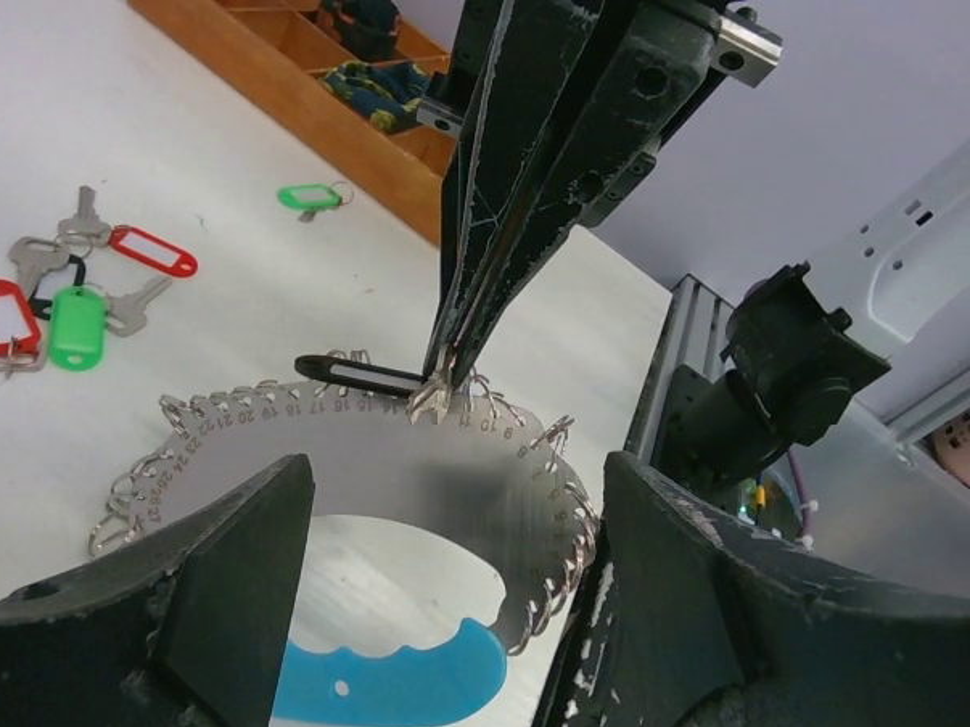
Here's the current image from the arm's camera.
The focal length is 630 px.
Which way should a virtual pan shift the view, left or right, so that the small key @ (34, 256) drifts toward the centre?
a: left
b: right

a: left

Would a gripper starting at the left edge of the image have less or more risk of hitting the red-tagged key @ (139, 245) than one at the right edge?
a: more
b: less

a: more

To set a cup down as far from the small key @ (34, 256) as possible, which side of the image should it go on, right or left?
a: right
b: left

a: right

